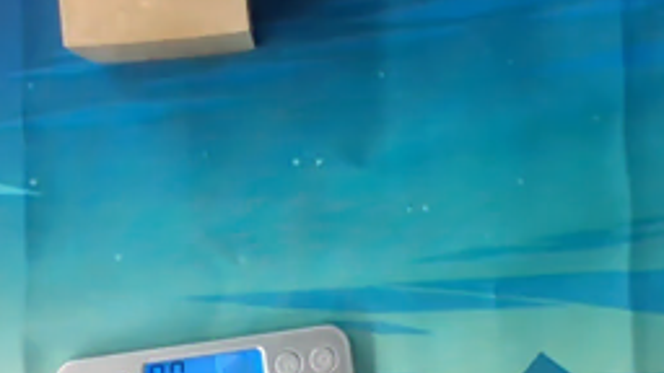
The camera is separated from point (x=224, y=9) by 37 centimetres.
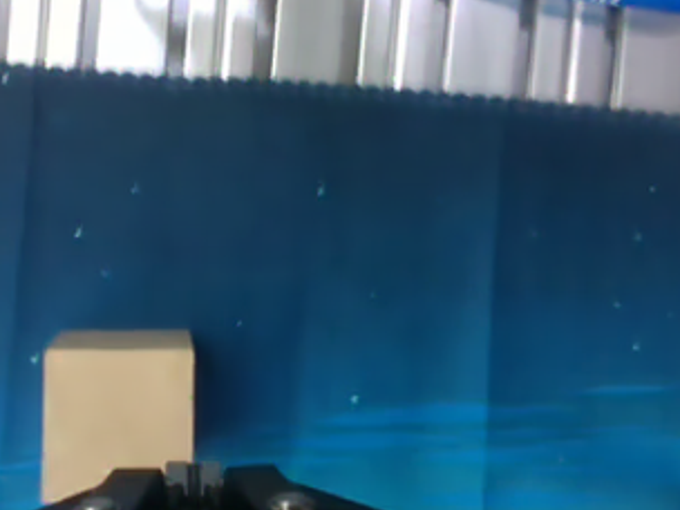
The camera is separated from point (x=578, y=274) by 48 centimetres.
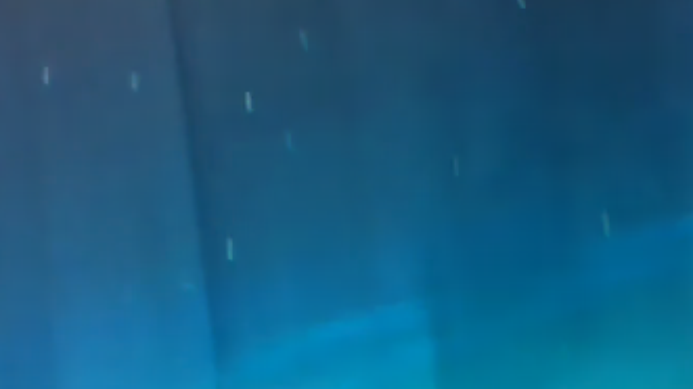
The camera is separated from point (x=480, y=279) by 36 centimetres.
